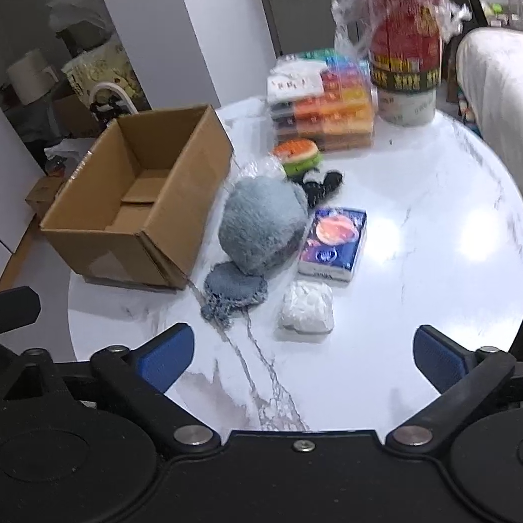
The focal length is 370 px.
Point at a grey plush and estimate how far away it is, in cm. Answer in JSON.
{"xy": [231, 290], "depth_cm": 34.7}
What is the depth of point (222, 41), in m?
1.151
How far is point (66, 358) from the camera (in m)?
1.152
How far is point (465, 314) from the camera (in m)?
0.310
